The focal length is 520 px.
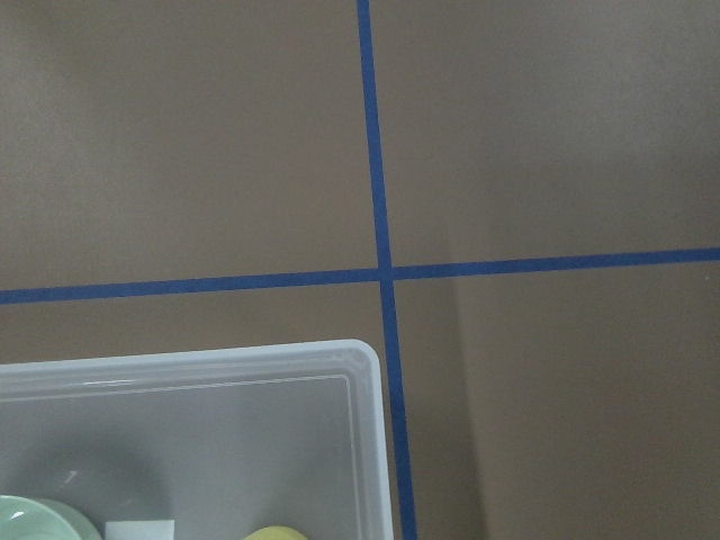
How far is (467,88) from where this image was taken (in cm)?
41.7

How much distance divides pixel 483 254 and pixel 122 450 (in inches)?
11.37

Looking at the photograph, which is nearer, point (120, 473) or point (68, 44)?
point (120, 473)

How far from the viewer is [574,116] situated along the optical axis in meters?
0.41

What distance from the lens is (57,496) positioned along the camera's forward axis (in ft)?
1.14

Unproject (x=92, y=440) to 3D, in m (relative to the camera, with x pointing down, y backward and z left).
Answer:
(0.114, -0.356, 0.182)

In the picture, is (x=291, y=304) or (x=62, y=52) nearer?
(x=291, y=304)

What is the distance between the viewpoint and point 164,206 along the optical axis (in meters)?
0.39

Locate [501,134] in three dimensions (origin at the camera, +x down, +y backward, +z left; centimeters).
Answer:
(-10.9, -41.0, -11.0)

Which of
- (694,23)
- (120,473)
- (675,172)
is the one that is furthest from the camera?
(694,23)

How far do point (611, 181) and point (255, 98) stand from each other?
0.28 metres

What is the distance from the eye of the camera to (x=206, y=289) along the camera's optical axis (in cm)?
37.9

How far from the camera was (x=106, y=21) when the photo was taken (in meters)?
0.42

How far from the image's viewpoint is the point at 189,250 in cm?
38.4

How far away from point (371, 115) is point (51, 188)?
24.8 centimetres

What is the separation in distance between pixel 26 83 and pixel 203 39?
0.14m

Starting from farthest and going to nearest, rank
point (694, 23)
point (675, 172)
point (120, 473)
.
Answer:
1. point (694, 23)
2. point (675, 172)
3. point (120, 473)

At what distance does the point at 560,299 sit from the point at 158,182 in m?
0.31

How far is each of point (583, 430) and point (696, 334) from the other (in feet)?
0.37

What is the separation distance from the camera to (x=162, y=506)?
348 mm

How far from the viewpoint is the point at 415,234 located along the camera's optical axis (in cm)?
39.2

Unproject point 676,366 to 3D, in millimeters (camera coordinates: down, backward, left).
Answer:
(67, -377, -228)
